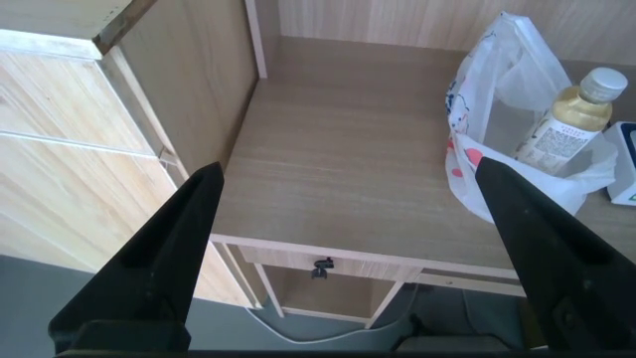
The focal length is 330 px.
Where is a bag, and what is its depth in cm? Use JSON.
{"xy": [509, 84], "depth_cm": 56.0}
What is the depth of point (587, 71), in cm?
64.0
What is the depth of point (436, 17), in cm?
61.2
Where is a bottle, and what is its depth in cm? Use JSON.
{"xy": [574, 119], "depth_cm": 39.1}
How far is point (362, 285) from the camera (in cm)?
99.2
